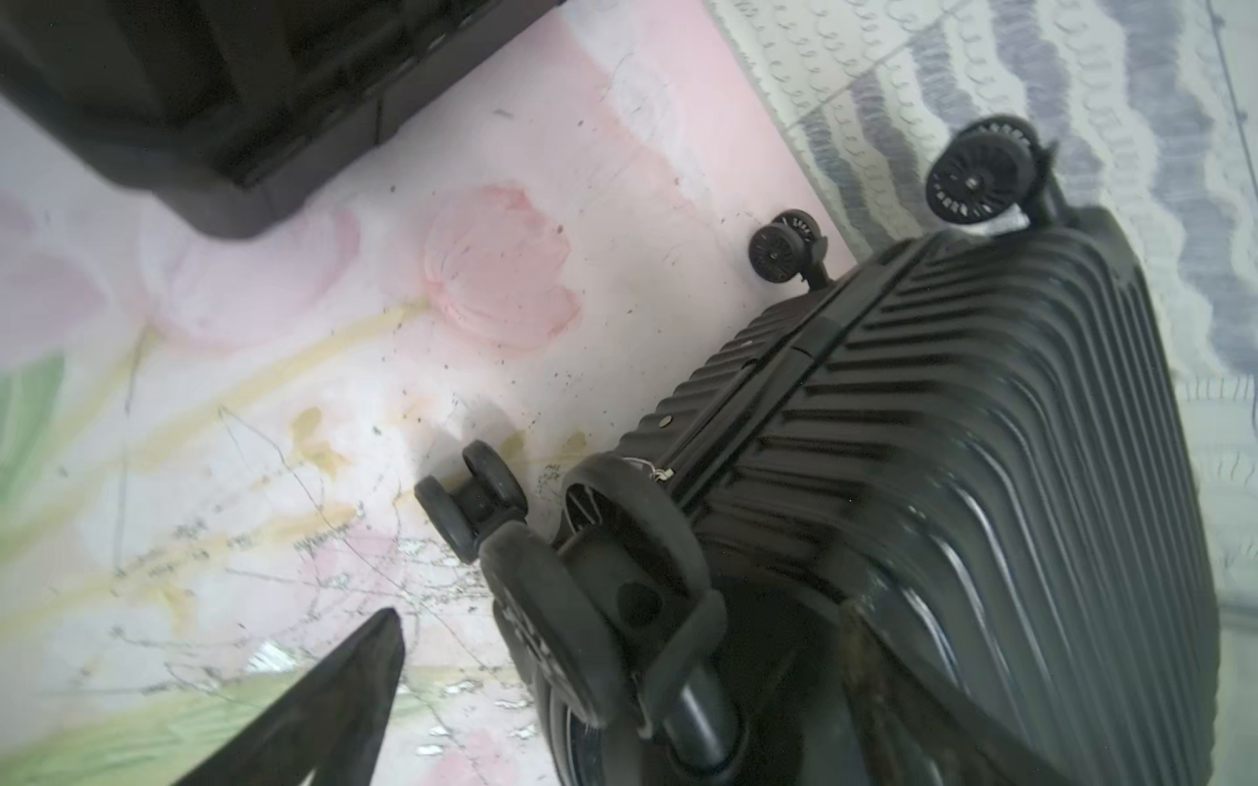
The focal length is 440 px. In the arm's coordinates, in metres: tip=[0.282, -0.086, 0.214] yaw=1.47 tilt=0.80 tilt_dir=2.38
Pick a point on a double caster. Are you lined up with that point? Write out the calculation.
Double caster: pixel (599, 545)
Going straight down, the gripper lands at: (618, 630)
Offset right in the picture ≈ 0.004 m
Offset up in the picture ≈ 0.014 m
Picture right, in the arm's axes = (cos(yaw), sin(yaw)) = (cos(1.47), sin(1.47)) = (0.101, 0.995)
Picture up, in the arm's axes = (-sin(yaw), cos(yaw)) = (-0.995, 0.101)
Move = offset right × picture right + offset up × picture up = 0.004 × (0.101, 0.995) + 0.014 × (-0.995, 0.101) = (-0.014, 0.005) m
Goal = tip + move = (0.282, -0.086) + (-0.014, 0.005) = (0.268, -0.081) m
Distance to move = √((-0.014)² + 0.005²) = 0.015 m
Lined up (within 0.02 m)? 0.015 < 0.02, so yes
